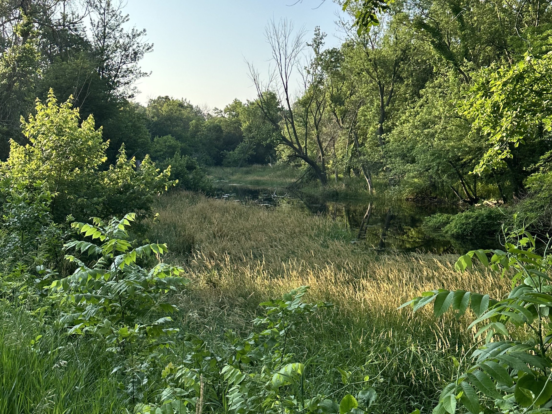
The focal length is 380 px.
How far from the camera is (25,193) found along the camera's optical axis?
6.03 m

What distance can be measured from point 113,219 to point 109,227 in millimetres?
233

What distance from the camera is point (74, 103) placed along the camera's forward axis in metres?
18.7

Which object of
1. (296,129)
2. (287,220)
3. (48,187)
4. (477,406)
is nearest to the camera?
(477,406)

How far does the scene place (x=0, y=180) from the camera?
6533mm

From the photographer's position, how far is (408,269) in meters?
7.51

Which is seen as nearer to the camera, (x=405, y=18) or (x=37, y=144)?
(x=37, y=144)

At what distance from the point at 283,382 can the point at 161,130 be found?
55.2m

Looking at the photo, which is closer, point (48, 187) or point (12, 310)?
point (12, 310)

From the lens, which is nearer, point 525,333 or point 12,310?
point 12,310

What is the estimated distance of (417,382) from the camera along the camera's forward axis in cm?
377

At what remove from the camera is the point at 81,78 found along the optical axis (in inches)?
798

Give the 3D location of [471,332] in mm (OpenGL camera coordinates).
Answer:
(2318, -1493, -4532)

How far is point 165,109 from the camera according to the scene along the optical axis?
57665 mm

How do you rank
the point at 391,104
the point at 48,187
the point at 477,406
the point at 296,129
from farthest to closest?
the point at 296,129, the point at 391,104, the point at 48,187, the point at 477,406

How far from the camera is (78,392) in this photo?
2209 mm

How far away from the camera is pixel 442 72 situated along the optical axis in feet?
67.6

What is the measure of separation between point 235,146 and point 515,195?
164 feet

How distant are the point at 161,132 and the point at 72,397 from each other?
179 feet

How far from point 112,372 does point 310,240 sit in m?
9.52

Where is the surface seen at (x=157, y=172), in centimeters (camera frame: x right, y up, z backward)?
(-353, 104, -1119)

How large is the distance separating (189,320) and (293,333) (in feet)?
6.09

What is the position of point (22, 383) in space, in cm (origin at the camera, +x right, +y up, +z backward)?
(-149, -104, -219)
